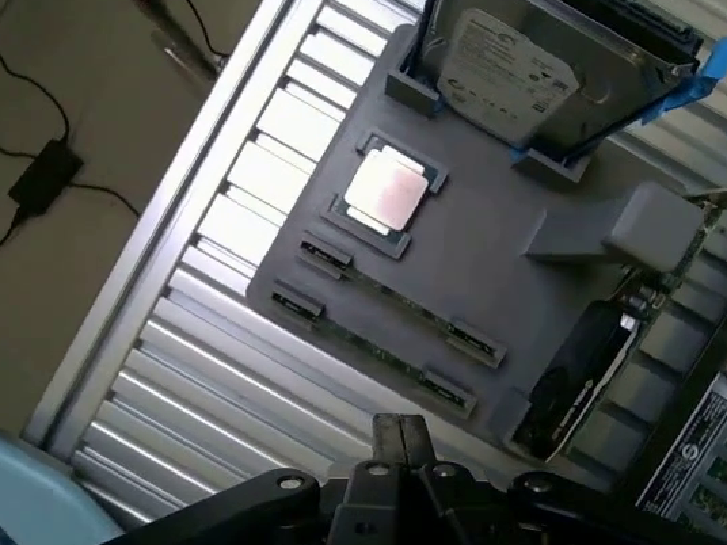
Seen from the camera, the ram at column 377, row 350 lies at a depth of 13.6 in.
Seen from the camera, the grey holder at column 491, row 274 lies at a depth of 13.5 in.
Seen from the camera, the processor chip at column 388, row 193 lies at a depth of 13.0 in.
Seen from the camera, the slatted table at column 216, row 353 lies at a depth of 14.0 in.
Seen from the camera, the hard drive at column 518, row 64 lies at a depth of 9.5 in.
